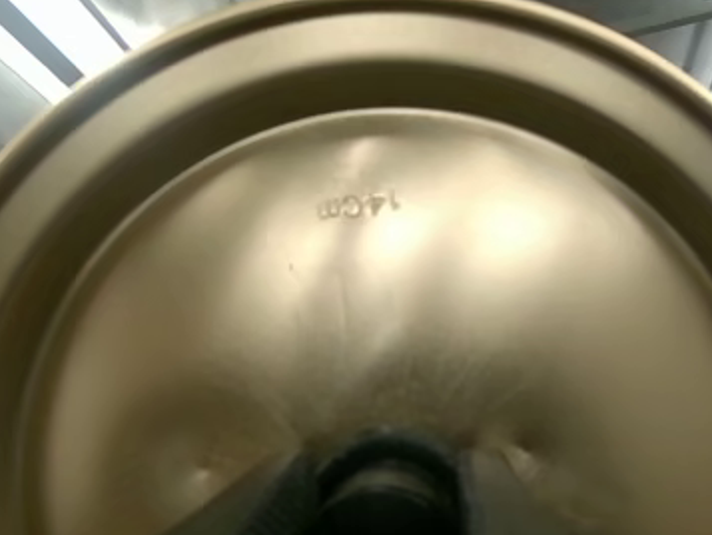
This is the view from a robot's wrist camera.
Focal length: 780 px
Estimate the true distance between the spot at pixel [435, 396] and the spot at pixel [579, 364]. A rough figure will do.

3 centimeters

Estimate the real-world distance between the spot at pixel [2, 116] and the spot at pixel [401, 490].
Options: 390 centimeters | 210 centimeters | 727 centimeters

210 centimeters

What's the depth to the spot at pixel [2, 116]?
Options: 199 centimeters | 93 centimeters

199 centimeters

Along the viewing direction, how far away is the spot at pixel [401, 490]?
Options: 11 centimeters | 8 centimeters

11 centimeters

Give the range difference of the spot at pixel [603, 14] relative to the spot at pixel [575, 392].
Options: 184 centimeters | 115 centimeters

184 centimeters

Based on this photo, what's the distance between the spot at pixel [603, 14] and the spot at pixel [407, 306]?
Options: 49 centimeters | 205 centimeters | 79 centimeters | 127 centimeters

205 centimeters

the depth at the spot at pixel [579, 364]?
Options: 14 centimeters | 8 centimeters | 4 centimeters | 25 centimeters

14 centimeters

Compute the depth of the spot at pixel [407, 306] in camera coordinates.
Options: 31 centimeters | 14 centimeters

14 centimeters

